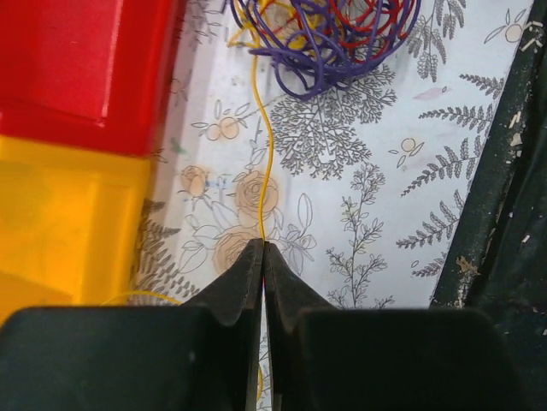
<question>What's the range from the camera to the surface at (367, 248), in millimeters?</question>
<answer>196</answer>
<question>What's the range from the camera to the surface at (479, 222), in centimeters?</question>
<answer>19.1</answer>
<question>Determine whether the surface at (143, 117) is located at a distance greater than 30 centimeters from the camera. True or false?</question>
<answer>false</answer>
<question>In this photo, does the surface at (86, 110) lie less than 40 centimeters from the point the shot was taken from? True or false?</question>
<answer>true</answer>
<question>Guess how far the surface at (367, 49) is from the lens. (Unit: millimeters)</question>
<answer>173</answer>
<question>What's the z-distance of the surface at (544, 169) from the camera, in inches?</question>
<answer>7.1</answer>
